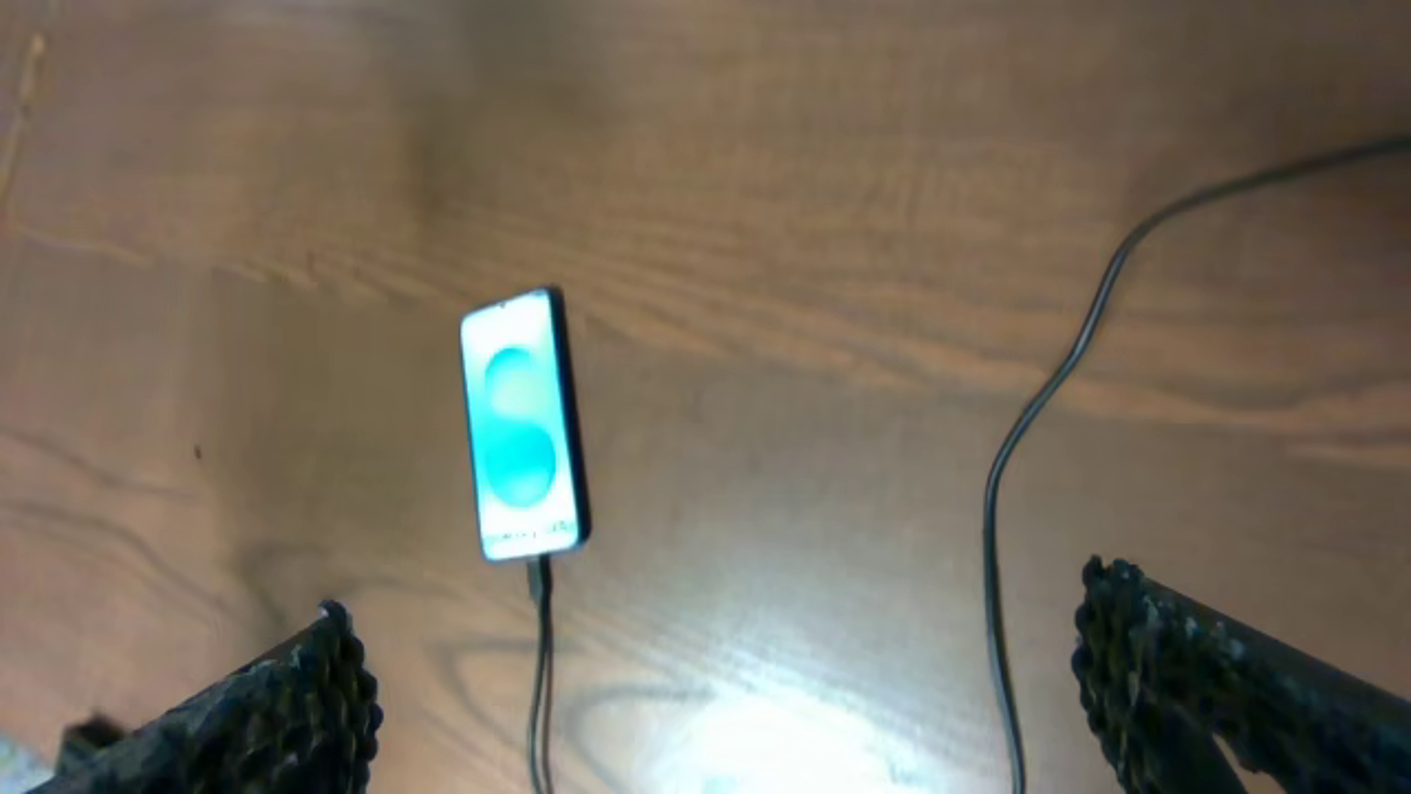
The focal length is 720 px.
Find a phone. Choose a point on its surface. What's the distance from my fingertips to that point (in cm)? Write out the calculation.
Where the fingertips would meet: at (697, 656), depth: about 9.5 cm
Phone: at (521, 411), depth: about 43.8 cm
Ahead = object depth - fingertip depth = 43.8 - 9.5 = 34.3 cm
Right of the fingertips: about -10.9 cm
Down from the fingertips: about -2.4 cm
Total distance = sqrt(ahead^2 + right^2 + down^2) = sqrt(34.3^2 + (-10.9)^2 + (-2.4)^2) = 36.1 cm
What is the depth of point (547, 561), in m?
0.43
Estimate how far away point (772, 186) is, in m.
0.40
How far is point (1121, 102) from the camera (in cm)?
33.0
